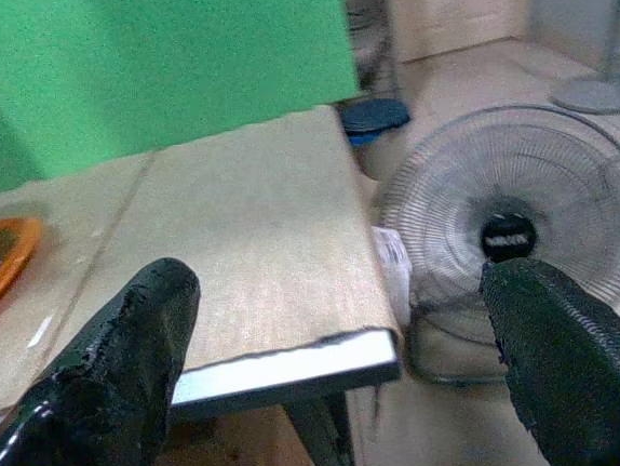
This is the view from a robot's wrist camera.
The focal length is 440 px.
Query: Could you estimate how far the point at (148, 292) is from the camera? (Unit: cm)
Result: Around 8.0 cm.
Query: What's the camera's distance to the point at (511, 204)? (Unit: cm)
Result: It's about 75.1 cm away.
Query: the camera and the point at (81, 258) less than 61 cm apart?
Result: Yep.
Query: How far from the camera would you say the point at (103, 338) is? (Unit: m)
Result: It's roughly 0.066 m from the lens.
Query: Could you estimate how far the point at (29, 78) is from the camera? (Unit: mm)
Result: 468 mm, roughly.
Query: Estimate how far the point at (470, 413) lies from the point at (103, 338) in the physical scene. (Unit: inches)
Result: It comes to 35.9 in.
